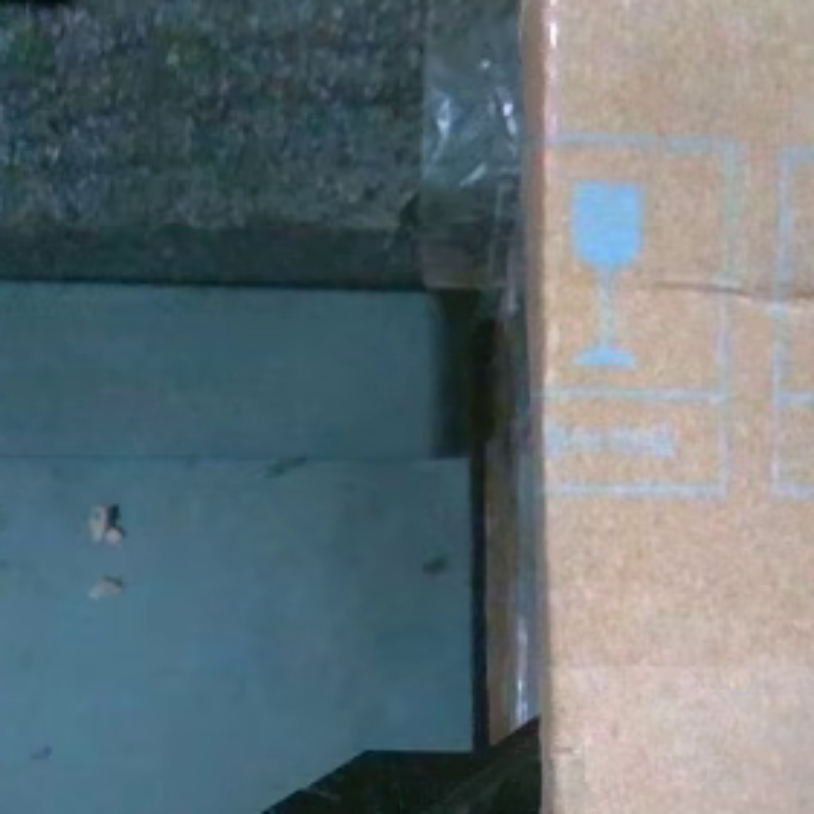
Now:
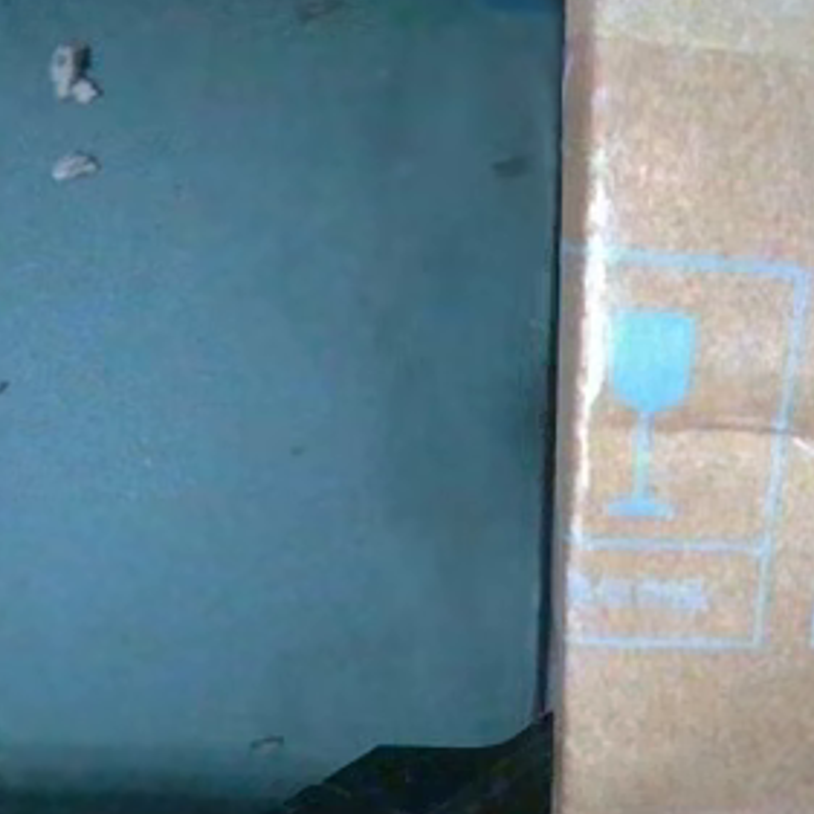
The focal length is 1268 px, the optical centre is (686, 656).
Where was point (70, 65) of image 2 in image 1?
[103, 518]
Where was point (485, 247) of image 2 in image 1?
[419, 622]
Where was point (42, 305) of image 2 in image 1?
[78, 690]
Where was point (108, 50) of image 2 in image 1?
[131, 506]
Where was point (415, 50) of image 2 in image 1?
[360, 488]
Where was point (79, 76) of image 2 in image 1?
[110, 526]
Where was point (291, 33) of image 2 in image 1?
[267, 484]
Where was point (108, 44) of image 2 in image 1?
[131, 502]
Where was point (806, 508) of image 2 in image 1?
moved
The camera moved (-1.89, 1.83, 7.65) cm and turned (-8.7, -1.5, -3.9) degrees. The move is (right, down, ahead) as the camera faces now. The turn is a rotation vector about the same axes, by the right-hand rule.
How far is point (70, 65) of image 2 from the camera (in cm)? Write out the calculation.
Same point in image 1: (103, 518)
Lens distortion: small
Corrected for the turn = (103, 518) rotated by (8.7, 1.5, 3.9) degrees = (143, 282)
Parallax in y = 282 − 65 = 217 px
Pixels from centre = 282 − 656 = -374 px
Depth = (focal length × move down − pixels from centre × move ahead) ÷ parallax = (1268 × 1.83 − (-374) × 7.65) ÷ 217 = (2320.44 − (-2861.1)) ÷ 217 = 5181.54 ÷ 217 = 23.9 cm
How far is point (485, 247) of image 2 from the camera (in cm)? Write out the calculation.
Same point in image 1: (419, 622)
Lens distortion: small
Corrected for the turn = (419, 622) rotated by (8.7, 1.5, 3.9) degrees = (459, 411)
Parallax in y = 411 − 247 = 164 px
Pixels from centre = 411 − 656 = -245 px
Depth = (focal length × move down − pixels from centre × move ahead) ÷ parallax = (1268 × 1.83 − (-245) × 7.65) ÷ 164 = (2320.44 − (-1874.25)) ÷ 164 = 4194.69 ÷ 164 = 25.6 cm
